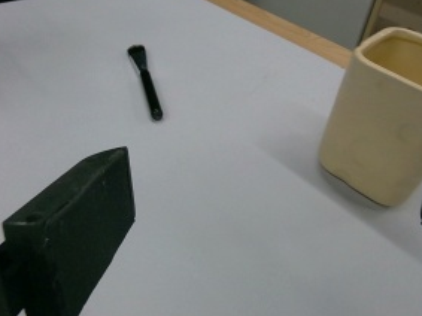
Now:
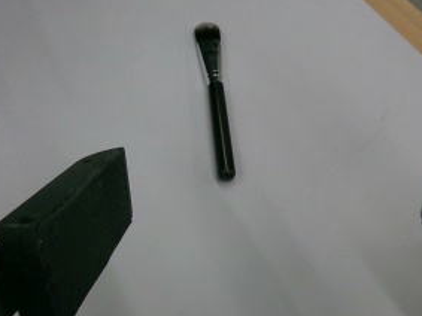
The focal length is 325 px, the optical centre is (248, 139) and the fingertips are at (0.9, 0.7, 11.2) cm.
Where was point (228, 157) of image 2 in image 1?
[157, 105]
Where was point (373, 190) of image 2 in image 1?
[264, 112]
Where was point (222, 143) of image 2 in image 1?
[152, 99]
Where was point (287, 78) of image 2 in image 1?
[195, 65]
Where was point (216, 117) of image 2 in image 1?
[147, 88]
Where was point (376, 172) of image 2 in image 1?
[265, 103]
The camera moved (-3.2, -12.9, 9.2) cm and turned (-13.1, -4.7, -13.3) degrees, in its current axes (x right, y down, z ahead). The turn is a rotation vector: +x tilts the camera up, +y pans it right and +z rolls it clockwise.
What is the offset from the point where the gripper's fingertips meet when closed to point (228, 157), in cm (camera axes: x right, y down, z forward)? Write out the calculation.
Same point in image 1: (157, 105)
Lens distortion: small
Corrected for the turn = (157, 105) rotated by (13.1, 4.7, 13.3) degrees = (200, 10)
Disparity in y = 10 - 157 = -147 px
Pixels from centre = 10 - 139 = -129 px
Depth = (focal length * move down - pixels from centre * move ahead) / disparity = (325 * (-12.9) - (-129) * 9.2) / (-147) = (-4192.5 - (-1186.8)) / (-147) = -3005.7 / (-147) = 20.4 cm
Right of the camera = (x - centre x) * depth / focal length = (228 - 248) * 20.4 / 325 = -1.3 cm
Down from the camera = (y - centre y) * depth / focal length = (157 - 139) * 20.4 / 325 = 1.1 cm
From the fingertips = (right, down, depth) - fingertips = (-1.3, 1.1, 20.4) - (0.9, 0.7, 11.2) = (-2.2, 0.4, 9.2) cm
Is that point where the fingertips would close? no
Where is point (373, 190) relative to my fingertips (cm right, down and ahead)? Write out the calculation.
Same point in image 1: (264, 112)
Lens distortion: small
Corrected for the turn = (264, 112) rotated by (13.1, 4.7, 13.3) degrees = (307, 42)
Disparity in y = 42 - 190 = -148 px
Pixels from centre = 42 - 139 = -97 px
Depth = (focal length * move down - pixels from centre * move ahead) / disparity = (325 * (-12.9) - (-97) * 9.2) / (-148) = (-4192.5 - (-892.4)) / (-148) = -3300.1 / (-148) = 22.3 cm
Right of the camera = (x - centre x) * depth / focal length = (373 - 248) * 22.3 / 325 = 8.6 cm
Down from the camera = (y - centre y) * depth / focal length = (190 - 139) * 22.3 / 325 = 3.5 cm
From the fingertips = (right, down, depth) - fingertips = (8.6, 3.5, 22.3) - (0.9, 0.7, 11.2) = (7.7, 2.8, 11.1) cm
Is that point where the fingertips would close? no
